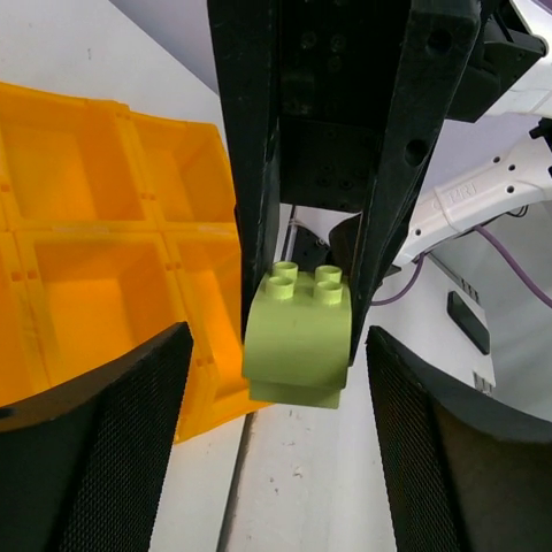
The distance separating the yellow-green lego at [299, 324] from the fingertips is 0.5 in.
